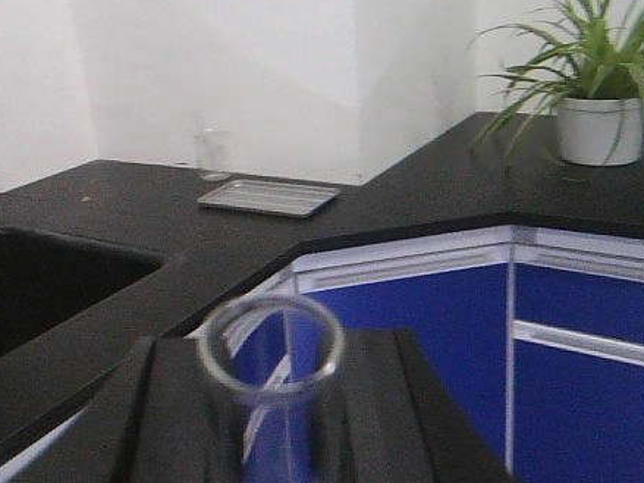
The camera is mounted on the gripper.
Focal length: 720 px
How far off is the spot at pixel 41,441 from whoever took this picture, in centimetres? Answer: Somewhere near 70.8 cm.
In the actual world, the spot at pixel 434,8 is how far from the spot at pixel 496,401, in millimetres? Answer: ~839 mm
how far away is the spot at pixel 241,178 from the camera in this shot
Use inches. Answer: The spot at pixel 241,178 sits about 57.1 in away.
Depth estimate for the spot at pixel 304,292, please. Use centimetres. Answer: 112.9 cm from the camera.
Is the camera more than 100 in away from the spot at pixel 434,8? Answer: no
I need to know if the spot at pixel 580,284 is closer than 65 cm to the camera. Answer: no
